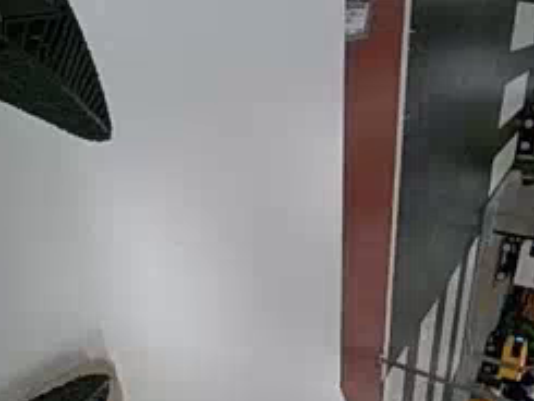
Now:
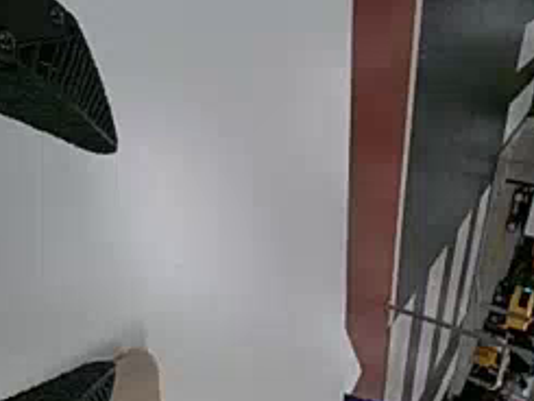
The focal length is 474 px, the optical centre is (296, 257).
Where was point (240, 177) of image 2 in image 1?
[237, 262]
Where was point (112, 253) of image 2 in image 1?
[110, 348]
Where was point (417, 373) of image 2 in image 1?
out of view
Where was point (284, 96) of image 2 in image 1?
[279, 183]
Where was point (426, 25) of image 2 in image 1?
[411, 87]
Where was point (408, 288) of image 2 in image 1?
[400, 342]
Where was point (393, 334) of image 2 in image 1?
[386, 388]
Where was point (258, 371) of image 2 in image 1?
out of view
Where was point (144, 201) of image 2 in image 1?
[144, 294]
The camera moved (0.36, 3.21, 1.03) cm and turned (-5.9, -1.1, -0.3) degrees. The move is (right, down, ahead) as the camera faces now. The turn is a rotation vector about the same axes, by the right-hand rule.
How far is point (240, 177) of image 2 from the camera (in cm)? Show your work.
Match in image 1: (237, 262)
Lens distortion: small
With the camera's turn undone = (237, 262) rotated by (5.9, 1.1, 0.3) degrees = (246, 213)
Shift in y = 213 - 177 = 36 px
Pixels from centre = 213 - 257 = -44 px
Depth = (focal length × move down - pixels from centre × move ahead) / shift = (474 × 3.21 - (-44) × 1.03) / 36 = (1521.54 - (-45.32)) / 36 = 1566.86 / 36 = 43.5 cm
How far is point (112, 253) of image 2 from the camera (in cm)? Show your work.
Match in image 1: (110, 348)
Lens distortion: small
With the camera's turn undone = (110, 348) rotated by (5.9, 1.1, 0.3) degrees = (123, 297)
Shift in y = 297 - 253 = 44 px
Pixels from centre = 297 - 257 = 40 px
Depth = (focal length × move down - pixels from centre × move ahead) / shift = (474 × 3.21 - 40 × 1.03) / 44 = (1521.54 - 41.2) / 44 = 1480.34 / 44 = 33.6 cm
